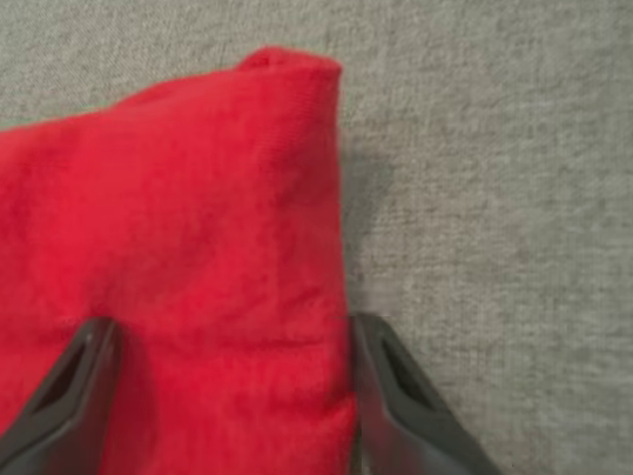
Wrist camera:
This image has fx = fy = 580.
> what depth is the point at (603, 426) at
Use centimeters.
8.7 cm.
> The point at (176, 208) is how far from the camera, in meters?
0.103 m.
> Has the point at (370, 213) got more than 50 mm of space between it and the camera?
Yes.
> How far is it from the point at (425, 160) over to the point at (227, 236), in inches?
1.5 in.
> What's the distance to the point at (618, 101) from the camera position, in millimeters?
103 mm.
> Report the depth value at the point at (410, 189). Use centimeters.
11.0 cm.
